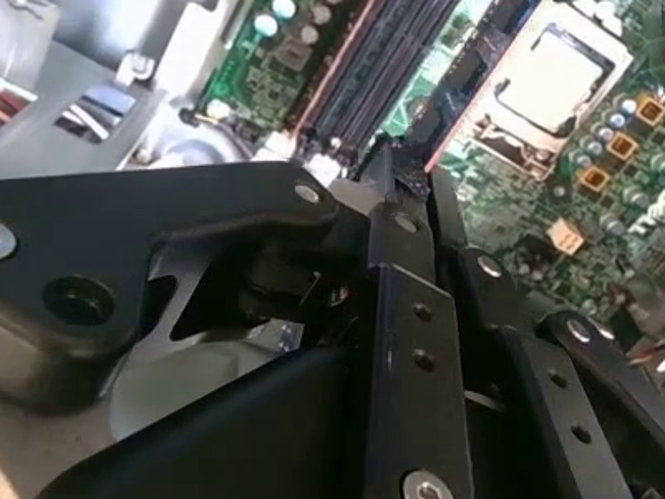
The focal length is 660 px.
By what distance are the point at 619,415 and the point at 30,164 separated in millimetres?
173

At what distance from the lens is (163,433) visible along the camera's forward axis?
67 millimetres

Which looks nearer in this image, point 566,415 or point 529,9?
point 566,415

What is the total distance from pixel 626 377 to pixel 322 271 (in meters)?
0.05

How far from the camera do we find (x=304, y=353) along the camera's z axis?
0.09 m

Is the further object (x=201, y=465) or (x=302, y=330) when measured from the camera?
(x=302, y=330)

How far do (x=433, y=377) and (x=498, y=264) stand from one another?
0.174 feet

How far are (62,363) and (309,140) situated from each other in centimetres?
20.9

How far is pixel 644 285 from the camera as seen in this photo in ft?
1.04

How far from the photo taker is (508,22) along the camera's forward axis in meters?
0.16

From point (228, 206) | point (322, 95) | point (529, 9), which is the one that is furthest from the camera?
point (322, 95)

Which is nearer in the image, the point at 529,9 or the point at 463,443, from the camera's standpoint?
the point at 463,443

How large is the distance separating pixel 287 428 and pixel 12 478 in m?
0.03

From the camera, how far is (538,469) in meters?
0.08

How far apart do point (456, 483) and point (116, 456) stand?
0.03 meters

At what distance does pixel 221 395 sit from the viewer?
0.07m

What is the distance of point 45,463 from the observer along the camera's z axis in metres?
0.07

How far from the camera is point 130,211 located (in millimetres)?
88

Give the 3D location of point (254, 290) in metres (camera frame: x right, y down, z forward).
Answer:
(-0.013, 0.007, 0.109)

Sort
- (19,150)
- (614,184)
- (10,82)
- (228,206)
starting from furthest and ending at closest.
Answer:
(614,184) → (10,82) → (19,150) → (228,206)

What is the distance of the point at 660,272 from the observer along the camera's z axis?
31.4 cm

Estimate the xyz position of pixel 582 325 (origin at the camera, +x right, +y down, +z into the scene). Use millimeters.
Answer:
(46, 14, 117)

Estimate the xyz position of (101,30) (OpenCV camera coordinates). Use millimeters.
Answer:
(-95, -91, 274)
